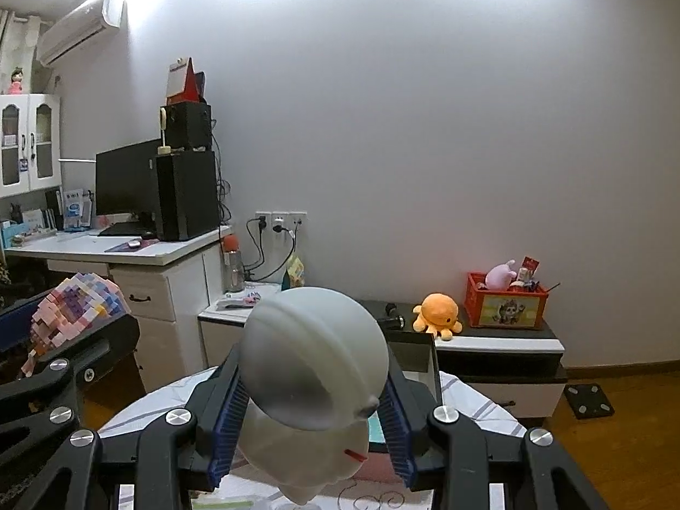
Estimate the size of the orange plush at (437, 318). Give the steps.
Real span ≈ 15.5 cm
Edges: (437, 293), (437, 336)
Span in pixels = 336 - 293 = 43 px
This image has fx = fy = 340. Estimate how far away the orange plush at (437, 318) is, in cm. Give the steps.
Depth = focal length × real span / span in pixels = 340 × 15.5 / 43 = 122.6 cm
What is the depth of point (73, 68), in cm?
157.6
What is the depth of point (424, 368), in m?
0.465
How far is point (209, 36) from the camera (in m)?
1.309
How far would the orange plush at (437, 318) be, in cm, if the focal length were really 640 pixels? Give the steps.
Depth = focal length × real span / span in pixels = 640 × 15.5 / 43 = 230.7 cm
